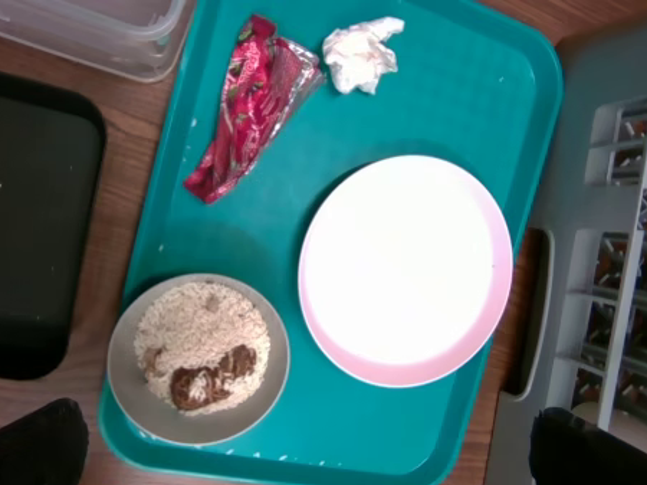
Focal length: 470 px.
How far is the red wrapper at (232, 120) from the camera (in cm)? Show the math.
Physical size ≈ 12.5 cm
Edge pixels: (184, 185), (291, 42)
Size in pixels = √((291 - 184)² + (185 - 42)²) = 179 px
Depth = focal length · physical size / size in pixels = 470 · 12.5 / 179 = 32.8 cm
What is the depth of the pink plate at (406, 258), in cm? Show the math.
Physical size ≈ 18.9 cm
Edge pixels: (404, 156), (404, 386)
Size in pixels = 386 - 156 = 230 px
Depth = focal length · physical size / size in pixels = 470 · 18.9 / 230 = 38.6 cm
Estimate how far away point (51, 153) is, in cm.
31.9
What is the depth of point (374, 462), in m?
0.41
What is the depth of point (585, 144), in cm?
38.4
